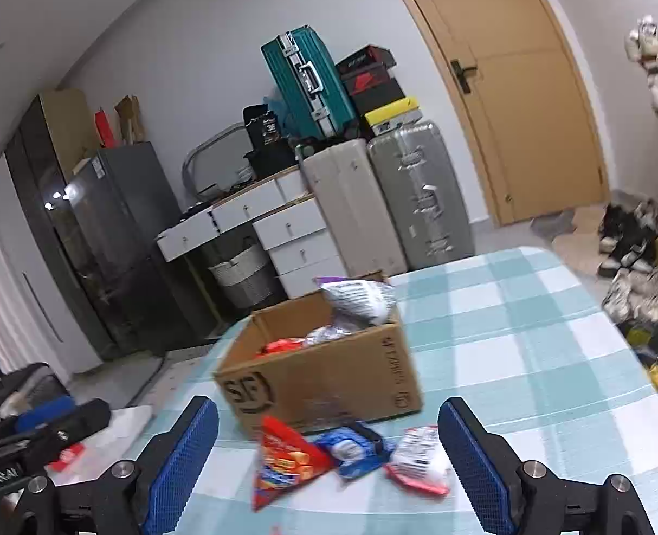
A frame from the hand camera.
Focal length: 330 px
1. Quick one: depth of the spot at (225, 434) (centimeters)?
Around 44 cm.
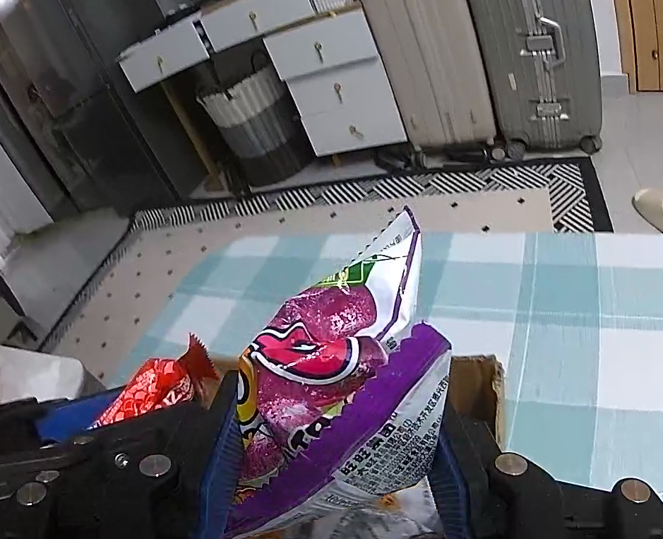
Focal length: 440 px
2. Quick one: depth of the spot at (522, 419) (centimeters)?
Around 31 cm.
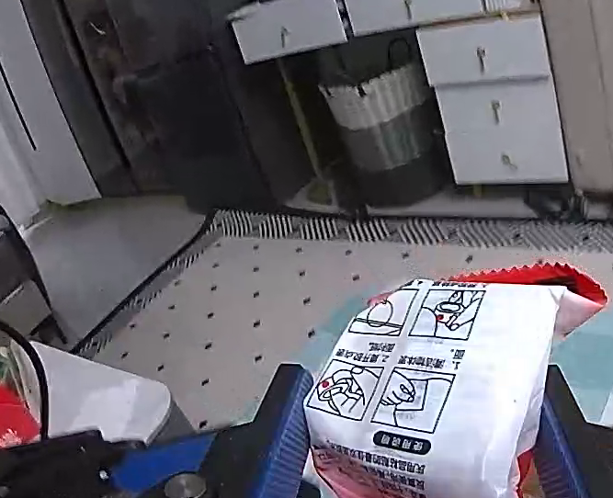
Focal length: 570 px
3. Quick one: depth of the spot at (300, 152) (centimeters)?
Around 237 cm.
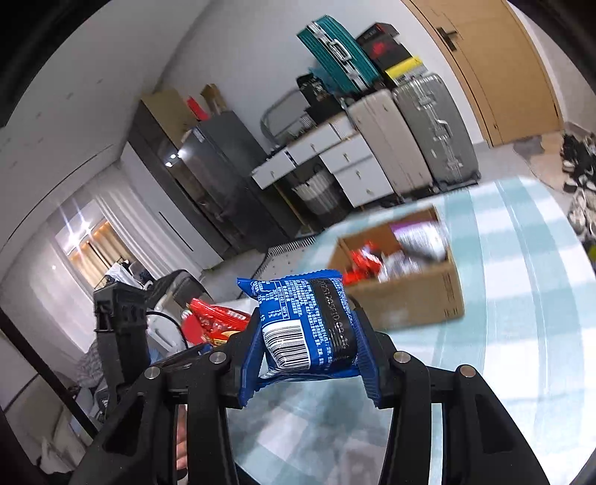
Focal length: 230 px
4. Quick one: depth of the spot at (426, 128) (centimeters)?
Around 124 cm.
